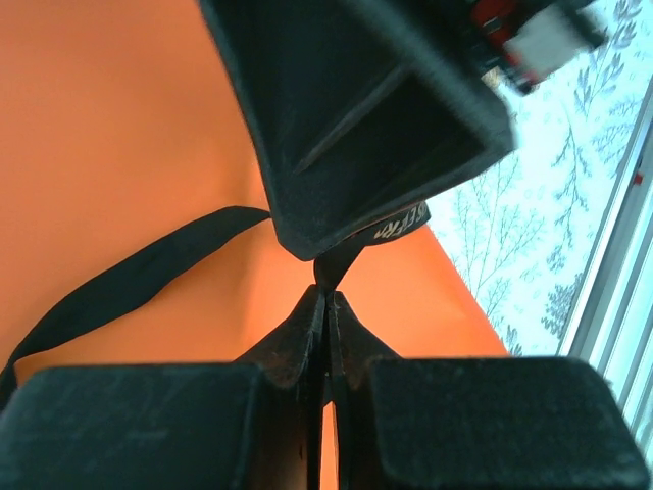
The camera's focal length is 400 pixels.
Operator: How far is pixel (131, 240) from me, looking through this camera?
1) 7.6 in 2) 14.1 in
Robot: 1) 7.6 in
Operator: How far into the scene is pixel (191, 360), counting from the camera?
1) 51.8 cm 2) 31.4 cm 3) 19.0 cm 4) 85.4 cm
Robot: 3) 19.0 cm
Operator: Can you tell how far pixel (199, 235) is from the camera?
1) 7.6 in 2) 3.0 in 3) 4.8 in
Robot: 1) 7.6 in
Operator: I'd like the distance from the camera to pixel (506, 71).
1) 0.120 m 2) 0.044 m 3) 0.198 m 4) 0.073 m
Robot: 4) 0.073 m
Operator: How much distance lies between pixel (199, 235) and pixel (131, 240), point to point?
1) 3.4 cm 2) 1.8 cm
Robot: 1) 3.4 cm
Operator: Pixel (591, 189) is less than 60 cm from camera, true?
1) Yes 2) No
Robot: 1) Yes
